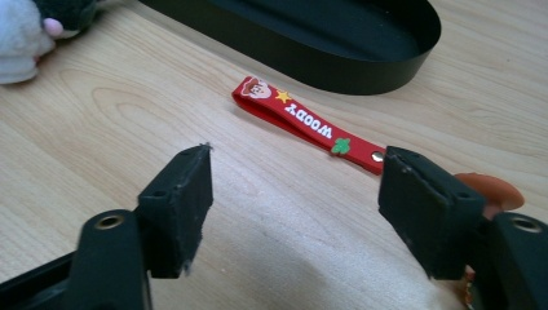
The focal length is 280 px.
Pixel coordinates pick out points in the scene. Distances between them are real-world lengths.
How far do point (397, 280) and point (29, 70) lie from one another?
9.28 inches

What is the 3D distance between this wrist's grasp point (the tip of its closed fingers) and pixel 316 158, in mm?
57

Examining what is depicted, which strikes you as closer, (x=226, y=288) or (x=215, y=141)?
(x=226, y=288)

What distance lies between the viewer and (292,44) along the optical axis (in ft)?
0.612

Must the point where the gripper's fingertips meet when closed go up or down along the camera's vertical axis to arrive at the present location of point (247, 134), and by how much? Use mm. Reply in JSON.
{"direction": "up", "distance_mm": 19}

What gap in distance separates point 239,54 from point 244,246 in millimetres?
146

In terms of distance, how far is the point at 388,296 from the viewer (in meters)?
0.126

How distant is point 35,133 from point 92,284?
0.147 m

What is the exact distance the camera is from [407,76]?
20.9cm

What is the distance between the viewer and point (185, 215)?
2.87 inches

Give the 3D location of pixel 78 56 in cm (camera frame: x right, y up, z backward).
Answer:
(-13.5, 6.8, -19.3)

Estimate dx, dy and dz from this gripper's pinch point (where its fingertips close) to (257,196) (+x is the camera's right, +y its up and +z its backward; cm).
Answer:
(-1.7, -1.6, -3.5)

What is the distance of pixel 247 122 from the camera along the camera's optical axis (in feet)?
0.580

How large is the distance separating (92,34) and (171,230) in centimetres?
20.9

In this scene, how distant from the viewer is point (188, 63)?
0.661 feet

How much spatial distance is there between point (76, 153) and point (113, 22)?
4.99 inches

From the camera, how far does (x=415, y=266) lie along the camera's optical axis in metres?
0.136

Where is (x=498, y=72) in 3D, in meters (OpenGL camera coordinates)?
(0.198, 0.072, -0.246)

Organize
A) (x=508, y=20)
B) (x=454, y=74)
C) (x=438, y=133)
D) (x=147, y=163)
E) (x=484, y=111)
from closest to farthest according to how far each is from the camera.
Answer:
(x=147, y=163)
(x=438, y=133)
(x=484, y=111)
(x=454, y=74)
(x=508, y=20)

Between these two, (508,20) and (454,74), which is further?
(508,20)

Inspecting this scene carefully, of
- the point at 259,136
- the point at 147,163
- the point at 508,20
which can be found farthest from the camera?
the point at 508,20

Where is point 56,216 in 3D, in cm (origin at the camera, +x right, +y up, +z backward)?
(-10.0, -2.8, -12.8)

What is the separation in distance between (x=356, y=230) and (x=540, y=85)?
236 millimetres

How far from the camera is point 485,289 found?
2.36 inches

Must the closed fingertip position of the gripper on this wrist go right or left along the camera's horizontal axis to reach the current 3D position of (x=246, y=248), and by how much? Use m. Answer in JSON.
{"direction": "left", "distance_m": 0.022}

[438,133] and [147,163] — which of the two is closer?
[147,163]

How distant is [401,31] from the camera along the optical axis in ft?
0.855
